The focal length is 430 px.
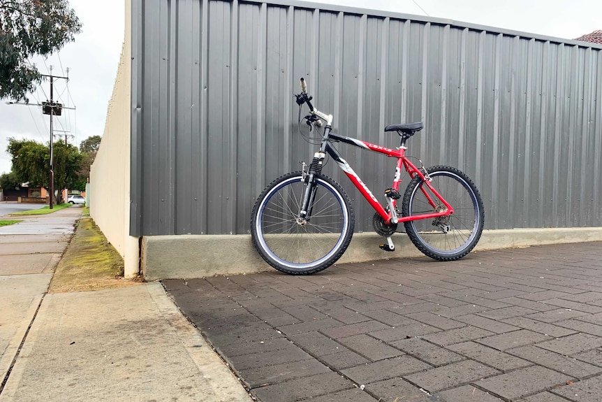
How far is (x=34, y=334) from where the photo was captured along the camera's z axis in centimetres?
251

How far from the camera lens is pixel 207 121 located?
13.3 ft

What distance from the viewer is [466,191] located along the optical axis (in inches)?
187

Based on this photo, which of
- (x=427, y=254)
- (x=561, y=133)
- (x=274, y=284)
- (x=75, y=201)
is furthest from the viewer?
(x=75, y=201)

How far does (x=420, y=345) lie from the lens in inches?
84.7

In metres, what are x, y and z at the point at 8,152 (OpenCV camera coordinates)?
(-33.56, -5.61, 49.34)

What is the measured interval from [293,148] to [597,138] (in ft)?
14.1

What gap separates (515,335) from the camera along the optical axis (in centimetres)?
224

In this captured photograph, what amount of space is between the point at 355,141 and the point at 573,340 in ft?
8.34

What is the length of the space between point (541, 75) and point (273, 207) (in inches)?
154

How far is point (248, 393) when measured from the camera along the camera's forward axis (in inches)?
68.9

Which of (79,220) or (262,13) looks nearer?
(262,13)

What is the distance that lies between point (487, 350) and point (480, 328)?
31 cm

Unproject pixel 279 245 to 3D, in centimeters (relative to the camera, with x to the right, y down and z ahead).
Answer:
(-22, 43, 423)

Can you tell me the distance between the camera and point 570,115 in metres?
5.61

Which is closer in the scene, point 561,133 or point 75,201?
point 561,133

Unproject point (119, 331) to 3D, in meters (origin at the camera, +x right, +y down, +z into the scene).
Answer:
(-1.07, 0.76, 2.53)

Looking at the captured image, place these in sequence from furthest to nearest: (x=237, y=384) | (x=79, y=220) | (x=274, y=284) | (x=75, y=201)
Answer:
(x=75, y=201) > (x=79, y=220) > (x=274, y=284) > (x=237, y=384)

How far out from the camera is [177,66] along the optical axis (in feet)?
13.0

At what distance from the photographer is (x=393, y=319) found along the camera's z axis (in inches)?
102

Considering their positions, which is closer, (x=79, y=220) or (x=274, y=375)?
(x=274, y=375)

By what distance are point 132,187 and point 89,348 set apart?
185 centimetres

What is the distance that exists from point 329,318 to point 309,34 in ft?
9.86
